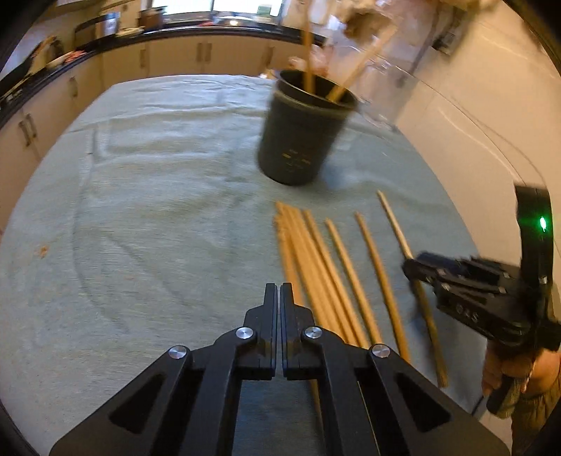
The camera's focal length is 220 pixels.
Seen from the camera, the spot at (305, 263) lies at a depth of 16.7 cm.
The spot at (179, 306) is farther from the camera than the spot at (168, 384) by 8.2 cm.
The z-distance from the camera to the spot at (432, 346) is 15.0 cm.
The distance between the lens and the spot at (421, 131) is 47.3 cm.
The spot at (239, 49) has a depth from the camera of 90.2 cm.
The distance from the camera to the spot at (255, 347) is 7.4 cm.
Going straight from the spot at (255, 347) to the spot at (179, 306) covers 8.1 cm.
